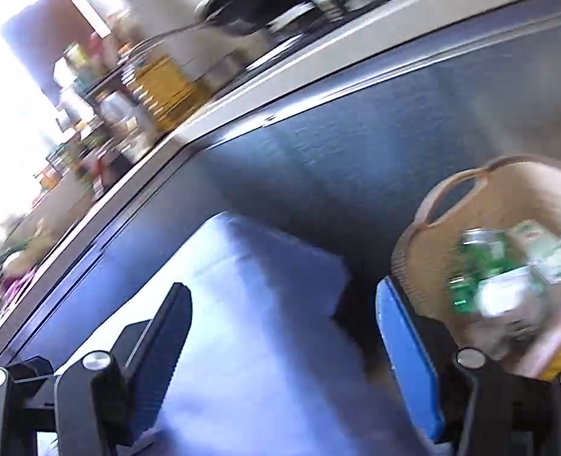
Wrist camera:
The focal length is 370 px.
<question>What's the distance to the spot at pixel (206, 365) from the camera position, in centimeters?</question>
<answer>29.6 centimeters</answer>
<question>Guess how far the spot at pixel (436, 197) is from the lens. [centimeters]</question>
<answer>43.7 centimeters</answer>
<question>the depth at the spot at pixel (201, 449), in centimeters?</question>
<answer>23.7 centimeters</answer>
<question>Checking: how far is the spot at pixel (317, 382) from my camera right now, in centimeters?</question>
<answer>22.3 centimeters</answer>
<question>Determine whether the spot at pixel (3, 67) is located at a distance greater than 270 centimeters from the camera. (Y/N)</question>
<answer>N</answer>
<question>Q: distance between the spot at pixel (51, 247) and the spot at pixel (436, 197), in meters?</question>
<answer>1.257 meters</answer>
